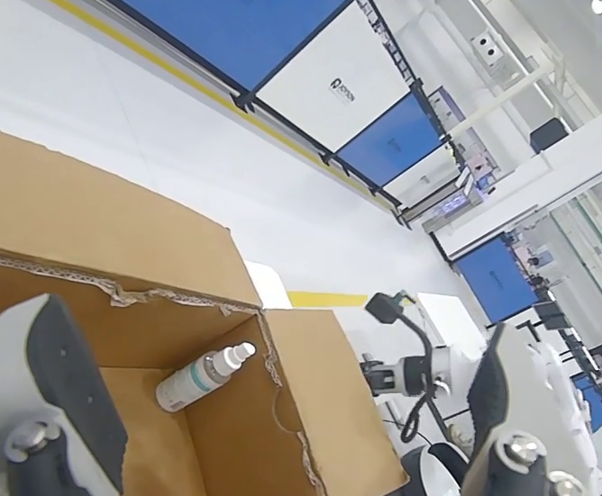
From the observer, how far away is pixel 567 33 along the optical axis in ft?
19.03

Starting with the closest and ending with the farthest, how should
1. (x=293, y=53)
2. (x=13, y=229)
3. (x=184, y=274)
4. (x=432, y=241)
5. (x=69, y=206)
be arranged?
(x=13, y=229)
(x=69, y=206)
(x=184, y=274)
(x=293, y=53)
(x=432, y=241)

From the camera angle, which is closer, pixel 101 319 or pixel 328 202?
pixel 101 319

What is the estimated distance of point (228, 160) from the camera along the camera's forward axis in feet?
8.67

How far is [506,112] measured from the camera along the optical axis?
6.16m

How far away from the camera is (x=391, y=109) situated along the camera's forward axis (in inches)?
159.90

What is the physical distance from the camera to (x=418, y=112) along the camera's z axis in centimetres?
425.8

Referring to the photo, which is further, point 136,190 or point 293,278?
point 293,278

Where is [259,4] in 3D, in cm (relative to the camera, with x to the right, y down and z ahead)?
(-24.5, -143.3, 269.8)

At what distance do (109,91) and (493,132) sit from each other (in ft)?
18.02

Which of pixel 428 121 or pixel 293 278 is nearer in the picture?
pixel 293 278

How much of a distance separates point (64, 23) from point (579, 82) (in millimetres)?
5939

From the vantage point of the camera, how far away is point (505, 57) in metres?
6.04

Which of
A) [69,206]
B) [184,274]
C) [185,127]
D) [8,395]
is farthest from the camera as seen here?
[185,127]

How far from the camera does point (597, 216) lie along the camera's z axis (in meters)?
6.32

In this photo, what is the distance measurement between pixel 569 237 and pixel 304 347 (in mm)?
7211

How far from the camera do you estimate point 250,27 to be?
280.5 centimetres

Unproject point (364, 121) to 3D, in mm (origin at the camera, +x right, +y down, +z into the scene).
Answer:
(570, -1126, 4084)

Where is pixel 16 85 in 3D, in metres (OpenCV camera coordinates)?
(-1.025, -0.592, 1.555)

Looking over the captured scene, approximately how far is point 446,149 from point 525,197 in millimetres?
1095

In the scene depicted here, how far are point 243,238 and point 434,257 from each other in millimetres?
4138

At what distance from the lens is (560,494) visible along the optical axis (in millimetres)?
74

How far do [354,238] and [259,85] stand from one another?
4.785ft
